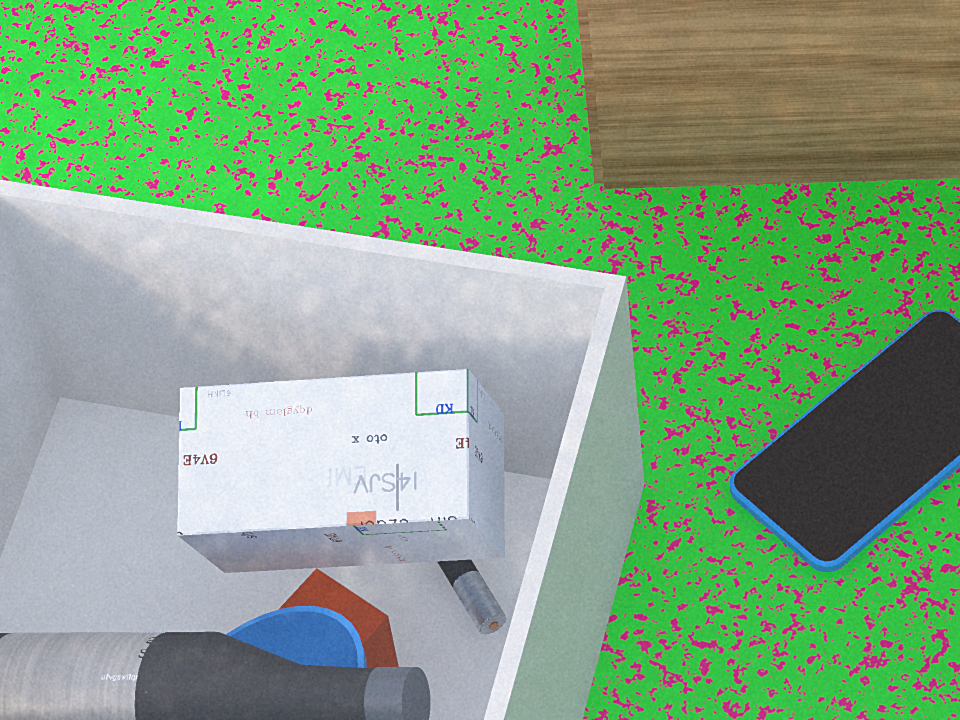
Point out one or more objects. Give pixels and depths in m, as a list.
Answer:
- battery (474, 595): 1.700 m
- phone (862, 449): 1.737 m

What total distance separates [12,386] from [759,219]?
1.255 feet

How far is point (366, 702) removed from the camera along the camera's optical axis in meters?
1.516

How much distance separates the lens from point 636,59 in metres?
1.761

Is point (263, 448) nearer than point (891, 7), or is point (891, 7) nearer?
point (263, 448)

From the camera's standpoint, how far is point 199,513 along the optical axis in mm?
1606

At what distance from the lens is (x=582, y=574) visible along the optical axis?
161.7cm

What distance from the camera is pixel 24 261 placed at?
1704mm

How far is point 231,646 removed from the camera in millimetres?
1547

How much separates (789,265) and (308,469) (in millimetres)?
324

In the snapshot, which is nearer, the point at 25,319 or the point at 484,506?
the point at 484,506

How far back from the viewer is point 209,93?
6.244ft

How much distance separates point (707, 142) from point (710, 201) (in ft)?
0.121

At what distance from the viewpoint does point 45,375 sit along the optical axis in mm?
1773

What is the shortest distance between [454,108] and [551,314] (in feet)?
0.915

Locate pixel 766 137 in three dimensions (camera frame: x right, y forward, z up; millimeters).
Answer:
(141, 1809, 110)

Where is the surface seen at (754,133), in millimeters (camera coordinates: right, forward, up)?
(135, 1806, 112)

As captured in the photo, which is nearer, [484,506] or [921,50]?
[484,506]
